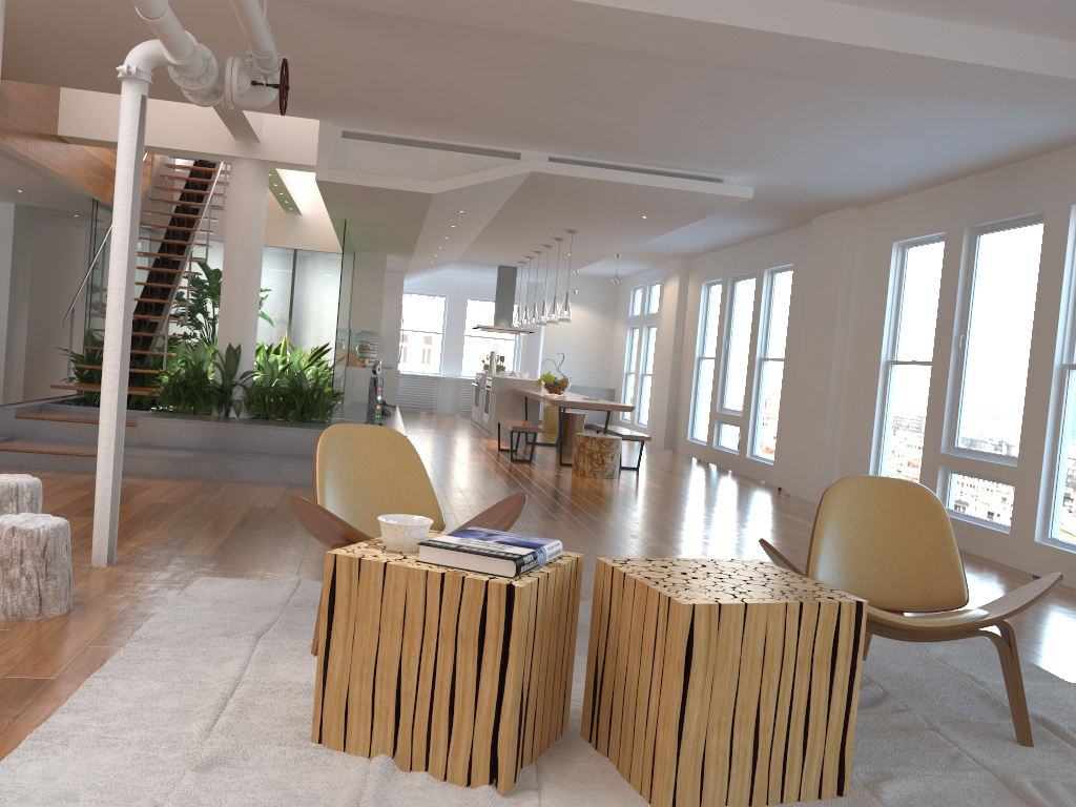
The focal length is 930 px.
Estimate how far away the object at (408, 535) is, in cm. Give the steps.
Edge pixels: (379, 522), (433, 522)
Real size ≈ 14.8 cm
Size in the image = 433 − 379 = 54 px
Depth = focal length × real size / size in the image = 930 × 14.8 / 54 = 254.9 cm
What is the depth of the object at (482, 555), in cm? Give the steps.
Edge pixels: (423, 541), (550, 561)
Real size ≈ 34.4 cm
Size in the image = √((550 − 423)² + (561 − 541)²) = 129 px
Depth = focal length × real size / size in the image = 930 × 34.4 / 129 = 248.0 cm
